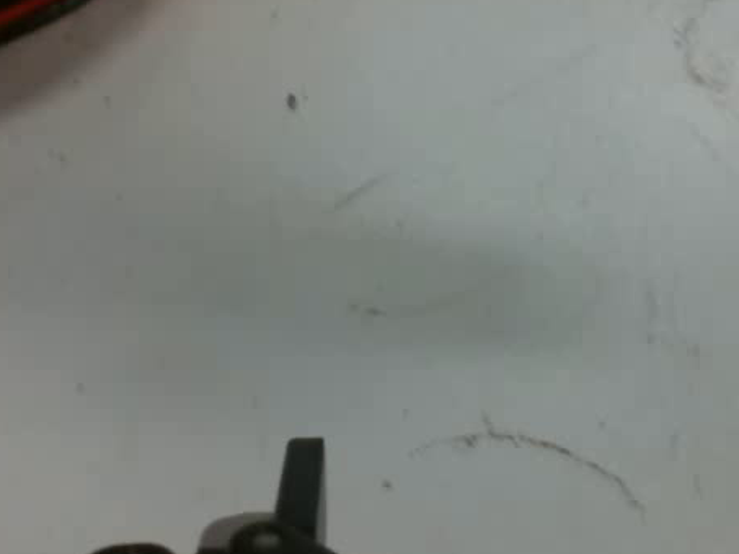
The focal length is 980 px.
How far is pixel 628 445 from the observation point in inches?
11.44

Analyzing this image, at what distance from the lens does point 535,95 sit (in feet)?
1.003

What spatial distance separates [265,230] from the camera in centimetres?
29.9

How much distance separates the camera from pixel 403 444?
0.952ft

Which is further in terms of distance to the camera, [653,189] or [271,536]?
[653,189]

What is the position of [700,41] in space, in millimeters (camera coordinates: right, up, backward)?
(102, 73, -308)

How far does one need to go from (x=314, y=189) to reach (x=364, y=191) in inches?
0.61

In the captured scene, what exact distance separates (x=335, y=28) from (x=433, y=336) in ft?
0.330

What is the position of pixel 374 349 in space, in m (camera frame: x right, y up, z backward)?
(0.001, -0.022, -0.294)

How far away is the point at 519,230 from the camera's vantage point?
299 millimetres

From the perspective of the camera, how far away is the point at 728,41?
0.308 meters

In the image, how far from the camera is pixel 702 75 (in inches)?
12.07

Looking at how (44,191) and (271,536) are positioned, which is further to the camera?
(44,191)

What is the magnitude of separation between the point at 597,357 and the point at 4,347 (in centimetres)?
17.6

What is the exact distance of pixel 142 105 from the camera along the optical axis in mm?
304

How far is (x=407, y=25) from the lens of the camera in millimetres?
308

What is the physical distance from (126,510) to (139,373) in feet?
0.130

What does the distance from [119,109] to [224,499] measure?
0.400ft

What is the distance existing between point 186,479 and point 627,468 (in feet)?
0.423

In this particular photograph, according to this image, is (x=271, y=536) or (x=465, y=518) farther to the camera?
(x=465, y=518)

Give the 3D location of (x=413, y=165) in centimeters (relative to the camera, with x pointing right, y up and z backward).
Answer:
(1.3, 3.4, -30.2)
